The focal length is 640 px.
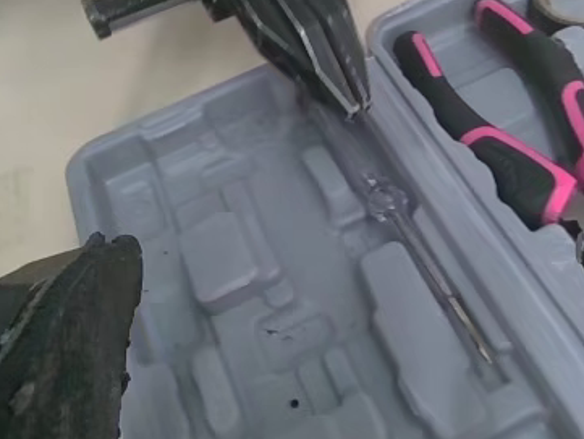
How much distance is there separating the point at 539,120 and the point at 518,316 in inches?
3.06

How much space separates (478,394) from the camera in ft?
0.596

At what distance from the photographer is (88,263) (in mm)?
82

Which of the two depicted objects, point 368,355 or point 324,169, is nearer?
point 368,355

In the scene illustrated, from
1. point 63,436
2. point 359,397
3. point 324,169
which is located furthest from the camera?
point 324,169

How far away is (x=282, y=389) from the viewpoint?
0.645 ft

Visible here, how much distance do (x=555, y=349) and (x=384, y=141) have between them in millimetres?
89

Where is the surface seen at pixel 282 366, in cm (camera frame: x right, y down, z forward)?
(-0.3, 4.6, 20.0)

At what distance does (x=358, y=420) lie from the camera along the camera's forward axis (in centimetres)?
18.3

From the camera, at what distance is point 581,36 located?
9.33 inches

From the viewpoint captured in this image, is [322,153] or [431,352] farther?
[322,153]

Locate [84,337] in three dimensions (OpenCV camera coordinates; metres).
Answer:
(-0.025, 0.014, 0.078)

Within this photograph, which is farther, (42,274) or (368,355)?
(368,355)

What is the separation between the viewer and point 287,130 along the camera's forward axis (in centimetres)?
25.2

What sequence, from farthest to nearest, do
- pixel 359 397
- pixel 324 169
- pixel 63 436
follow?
pixel 324 169
pixel 359 397
pixel 63 436

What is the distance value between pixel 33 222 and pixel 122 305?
19.1cm

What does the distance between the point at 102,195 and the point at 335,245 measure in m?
0.094

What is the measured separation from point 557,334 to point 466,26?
0.463ft

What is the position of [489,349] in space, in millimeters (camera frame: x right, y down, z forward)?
(58, 38, 187)

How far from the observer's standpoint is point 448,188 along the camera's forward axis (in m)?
0.208

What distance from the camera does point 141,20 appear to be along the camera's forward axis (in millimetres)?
225

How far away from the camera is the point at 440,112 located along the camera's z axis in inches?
8.86

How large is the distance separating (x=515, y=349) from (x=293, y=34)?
11.7 centimetres
